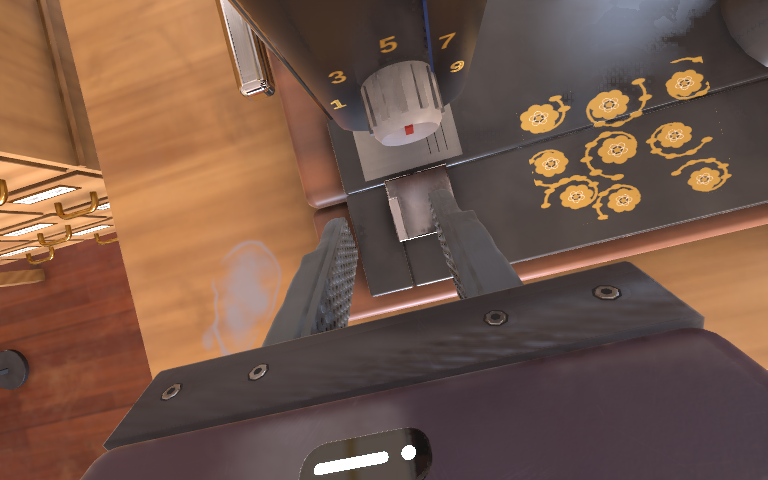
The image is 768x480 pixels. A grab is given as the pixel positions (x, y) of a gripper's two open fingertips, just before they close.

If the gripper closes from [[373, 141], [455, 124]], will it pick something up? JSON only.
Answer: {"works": false, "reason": "misses"}

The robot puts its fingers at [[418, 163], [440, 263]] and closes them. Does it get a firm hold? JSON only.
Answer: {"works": false, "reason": "misses"}

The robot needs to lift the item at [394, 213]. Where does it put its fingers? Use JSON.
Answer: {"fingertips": [[376, 226], [422, 214]]}

